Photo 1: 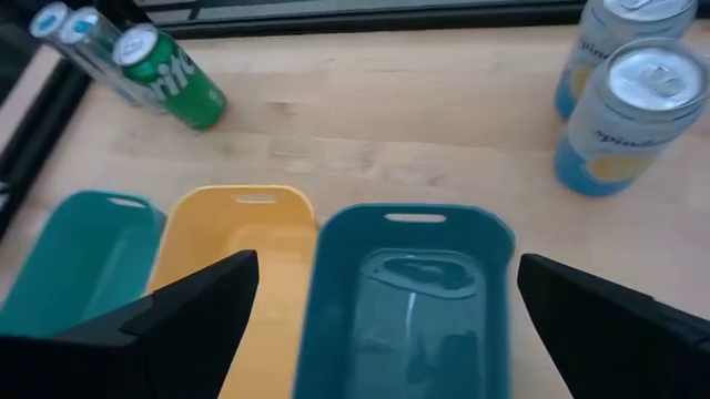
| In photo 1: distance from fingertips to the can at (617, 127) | 21.2 centimetres |
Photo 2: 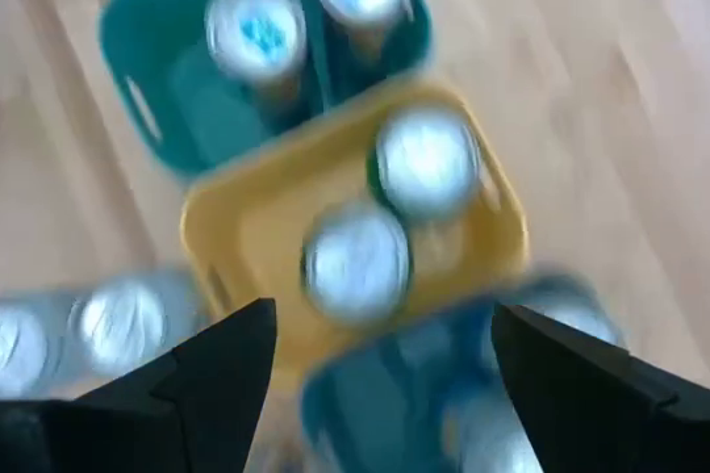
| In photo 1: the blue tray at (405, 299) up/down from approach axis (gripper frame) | Down 13.8 centimetres |
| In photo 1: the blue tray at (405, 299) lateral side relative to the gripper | Right |
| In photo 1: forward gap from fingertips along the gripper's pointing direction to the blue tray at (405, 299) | 17.3 centimetres |
